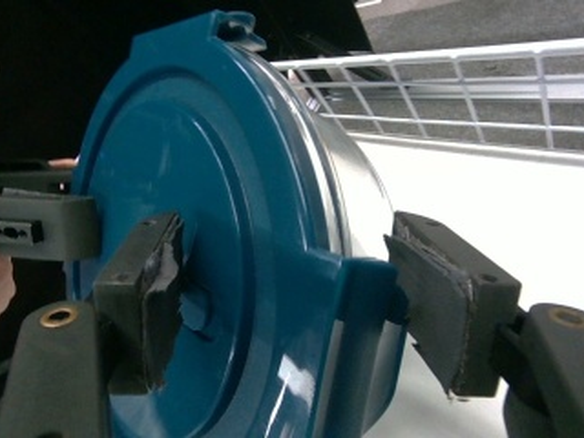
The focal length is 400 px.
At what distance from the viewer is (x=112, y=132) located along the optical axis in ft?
0.458

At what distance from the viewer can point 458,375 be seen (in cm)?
7.0

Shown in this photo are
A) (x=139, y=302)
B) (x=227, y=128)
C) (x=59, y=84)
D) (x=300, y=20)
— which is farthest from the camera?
(x=300, y=20)

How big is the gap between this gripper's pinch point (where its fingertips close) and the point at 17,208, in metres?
0.101

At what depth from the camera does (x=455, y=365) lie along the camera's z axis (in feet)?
0.232

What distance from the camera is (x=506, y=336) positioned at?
0.221ft

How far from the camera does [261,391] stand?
7.5 cm

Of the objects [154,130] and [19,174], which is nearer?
[154,130]

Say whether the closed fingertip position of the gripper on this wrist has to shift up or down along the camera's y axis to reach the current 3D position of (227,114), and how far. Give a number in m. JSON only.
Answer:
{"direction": "up", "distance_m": 0.030}

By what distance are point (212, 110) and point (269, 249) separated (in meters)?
0.039

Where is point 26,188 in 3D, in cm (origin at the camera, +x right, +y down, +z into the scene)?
(-13.8, -1.6, 19.2)

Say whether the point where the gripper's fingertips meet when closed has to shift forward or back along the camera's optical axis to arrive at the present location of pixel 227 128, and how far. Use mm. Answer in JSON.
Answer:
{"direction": "back", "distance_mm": 26}

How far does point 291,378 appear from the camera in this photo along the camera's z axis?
0.233 feet

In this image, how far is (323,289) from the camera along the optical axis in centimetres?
6.7

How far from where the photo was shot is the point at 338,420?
0.232 ft

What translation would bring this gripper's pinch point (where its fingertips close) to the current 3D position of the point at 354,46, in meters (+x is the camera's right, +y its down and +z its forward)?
(0.212, -0.592, 1.256)

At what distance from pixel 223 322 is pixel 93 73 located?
1.191m

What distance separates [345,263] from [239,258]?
23 millimetres

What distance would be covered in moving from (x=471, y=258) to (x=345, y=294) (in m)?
0.027

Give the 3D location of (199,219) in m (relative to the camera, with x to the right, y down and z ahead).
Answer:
(-0.022, 0.000, 0.091)

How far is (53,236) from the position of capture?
0.136 meters

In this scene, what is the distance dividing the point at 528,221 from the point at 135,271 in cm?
15.0

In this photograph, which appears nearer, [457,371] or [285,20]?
[457,371]

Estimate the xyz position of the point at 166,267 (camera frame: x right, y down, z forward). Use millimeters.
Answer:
(-25, 10, 76)

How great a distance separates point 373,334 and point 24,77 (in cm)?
114.4

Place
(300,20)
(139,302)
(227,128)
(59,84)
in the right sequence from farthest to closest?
(300,20), (59,84), (227,128), (139,302)

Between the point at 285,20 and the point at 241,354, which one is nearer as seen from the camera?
the point at 241,354
